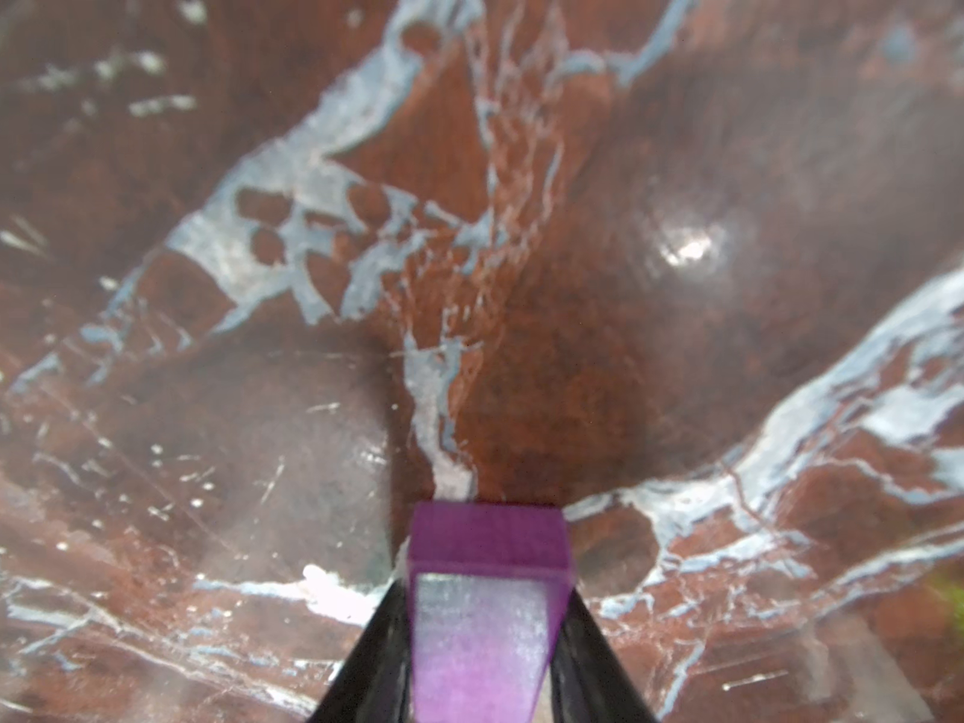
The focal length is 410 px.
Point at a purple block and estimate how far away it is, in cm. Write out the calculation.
Position in the image: (488, 555)
Edge pixels: (410, 612), (563, 612)
Size in the image = 563 - 410 = 153 px
Real size ≈ 3.0 cm
Depth = focal length * real size / size in the image = 410 * 3.0 / 153 = 8.0 cm
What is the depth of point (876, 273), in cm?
5.7
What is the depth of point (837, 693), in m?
0.119
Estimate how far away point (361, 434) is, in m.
0.072
